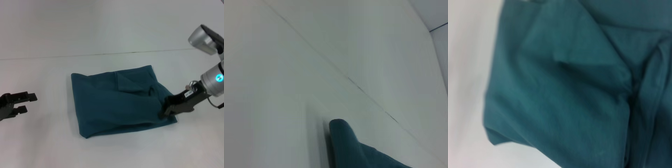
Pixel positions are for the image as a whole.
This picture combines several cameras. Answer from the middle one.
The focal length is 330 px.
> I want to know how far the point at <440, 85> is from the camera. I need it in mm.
1044 millimetres
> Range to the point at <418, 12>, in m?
1.16 metres
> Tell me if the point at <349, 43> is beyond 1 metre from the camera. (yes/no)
No
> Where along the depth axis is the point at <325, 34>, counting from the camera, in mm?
488 millimetres
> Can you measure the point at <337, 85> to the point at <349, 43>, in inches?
5 inches
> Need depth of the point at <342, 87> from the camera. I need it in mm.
469 millimetres
